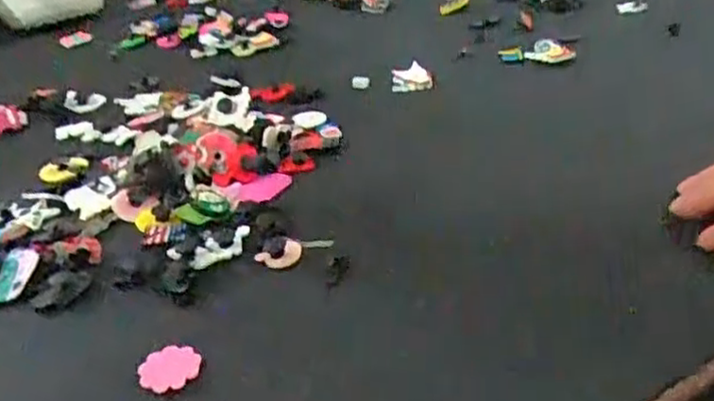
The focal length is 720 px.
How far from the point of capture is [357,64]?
85.5 cm

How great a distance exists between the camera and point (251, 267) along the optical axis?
366mm

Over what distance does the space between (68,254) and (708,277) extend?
31.8cm

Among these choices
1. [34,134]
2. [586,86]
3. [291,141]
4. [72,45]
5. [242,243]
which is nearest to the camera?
[242,243]

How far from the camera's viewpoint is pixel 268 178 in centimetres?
44.2

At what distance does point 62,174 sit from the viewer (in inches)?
18.64

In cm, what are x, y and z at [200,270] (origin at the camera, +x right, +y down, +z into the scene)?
(-7.7, 3.4, 36.0)

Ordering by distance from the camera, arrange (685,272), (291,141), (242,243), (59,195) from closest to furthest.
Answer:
(685,272) < (242,243) < (59,195) < (291,141)

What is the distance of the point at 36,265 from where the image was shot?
37.1 cm

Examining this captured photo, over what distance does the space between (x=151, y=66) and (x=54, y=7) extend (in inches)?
6.31

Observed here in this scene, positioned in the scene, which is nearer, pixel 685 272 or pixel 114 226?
pixel 685 272

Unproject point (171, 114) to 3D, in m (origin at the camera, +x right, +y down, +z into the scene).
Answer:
(-0.139, -0.064, 0.542)

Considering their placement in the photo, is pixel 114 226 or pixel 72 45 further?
pixel 72 45

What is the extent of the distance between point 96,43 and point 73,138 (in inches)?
9.79

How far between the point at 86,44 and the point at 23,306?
0.467m

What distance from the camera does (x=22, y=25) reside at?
2.657 ft

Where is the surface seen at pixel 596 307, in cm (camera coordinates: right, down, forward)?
(11.8, 5.2, 35.4)

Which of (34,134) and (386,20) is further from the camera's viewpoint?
(386,20)

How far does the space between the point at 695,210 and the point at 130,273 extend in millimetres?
284

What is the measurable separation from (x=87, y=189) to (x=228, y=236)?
103 mm

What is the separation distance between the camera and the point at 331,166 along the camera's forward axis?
0.465 m

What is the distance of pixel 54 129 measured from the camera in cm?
55.0

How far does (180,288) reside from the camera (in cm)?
35.1
